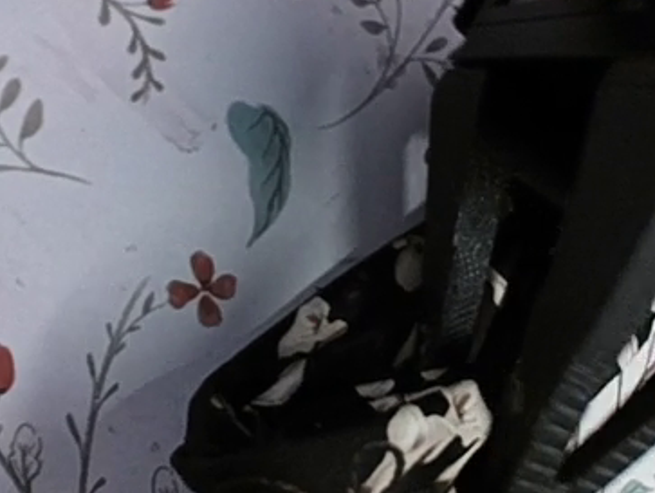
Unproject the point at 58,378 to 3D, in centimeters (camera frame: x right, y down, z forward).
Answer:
(-4.4, 2.2, 9.3)

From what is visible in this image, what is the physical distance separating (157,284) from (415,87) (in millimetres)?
78

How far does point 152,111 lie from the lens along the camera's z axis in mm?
109

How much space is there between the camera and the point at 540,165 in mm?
115

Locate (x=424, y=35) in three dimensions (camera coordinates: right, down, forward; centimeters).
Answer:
(2.4, -5.4, 14.8)

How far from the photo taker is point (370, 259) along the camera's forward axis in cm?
12.6

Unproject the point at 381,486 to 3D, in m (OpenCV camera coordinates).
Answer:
(0.006, 0.029, 0.070)

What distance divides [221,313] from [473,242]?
0.049 metres

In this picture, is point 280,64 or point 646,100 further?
point 280,64

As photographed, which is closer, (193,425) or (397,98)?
(193,425)

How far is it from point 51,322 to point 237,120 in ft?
0.171

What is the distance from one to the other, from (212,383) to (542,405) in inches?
2.06

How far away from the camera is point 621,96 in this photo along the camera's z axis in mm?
73

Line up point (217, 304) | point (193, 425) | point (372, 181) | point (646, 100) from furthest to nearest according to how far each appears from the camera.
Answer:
point (372, 181), point (217, 304), point (193, 425), point (646, 100)

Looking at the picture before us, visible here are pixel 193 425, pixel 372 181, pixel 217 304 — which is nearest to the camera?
pixel 193 425

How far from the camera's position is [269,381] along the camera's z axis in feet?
0.341

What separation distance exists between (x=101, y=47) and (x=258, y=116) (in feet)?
0.111

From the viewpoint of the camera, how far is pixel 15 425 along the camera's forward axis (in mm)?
88

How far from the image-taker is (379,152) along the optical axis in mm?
134

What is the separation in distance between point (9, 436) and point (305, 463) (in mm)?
51

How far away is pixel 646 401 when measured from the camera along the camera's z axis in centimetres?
9.3

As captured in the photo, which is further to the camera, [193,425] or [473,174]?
[473,174]

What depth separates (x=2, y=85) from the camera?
0.311 ft
